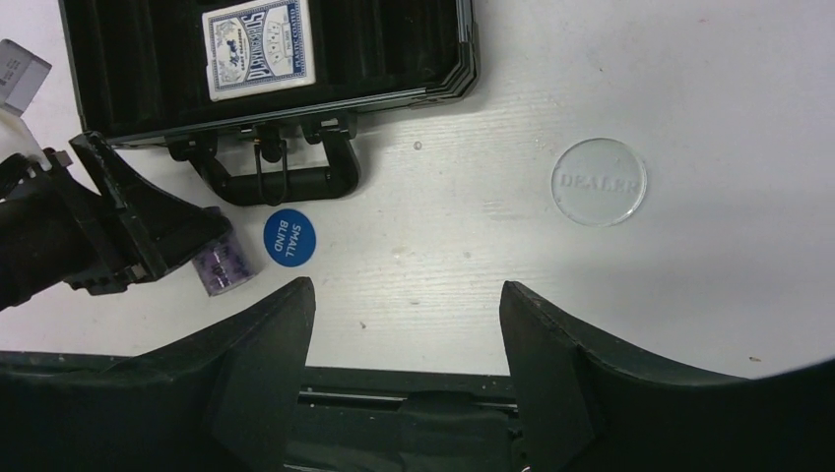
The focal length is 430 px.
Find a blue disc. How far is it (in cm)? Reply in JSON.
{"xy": [288, 228], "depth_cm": 35.4}
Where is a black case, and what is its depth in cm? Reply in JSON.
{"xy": [395, 49], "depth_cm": 28.6}
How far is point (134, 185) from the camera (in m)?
0.282
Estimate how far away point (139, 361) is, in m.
0.077
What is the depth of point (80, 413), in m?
0.047
